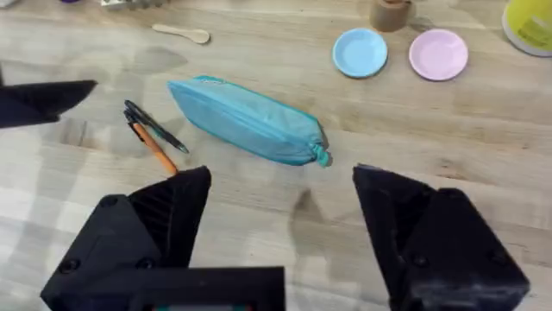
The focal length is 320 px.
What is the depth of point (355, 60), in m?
0.475
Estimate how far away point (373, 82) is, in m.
0.472
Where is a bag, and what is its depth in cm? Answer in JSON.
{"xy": [247, 119], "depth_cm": 39.4}
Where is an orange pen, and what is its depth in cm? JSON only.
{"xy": [142, 134], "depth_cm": 51.0}
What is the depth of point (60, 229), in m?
0.508
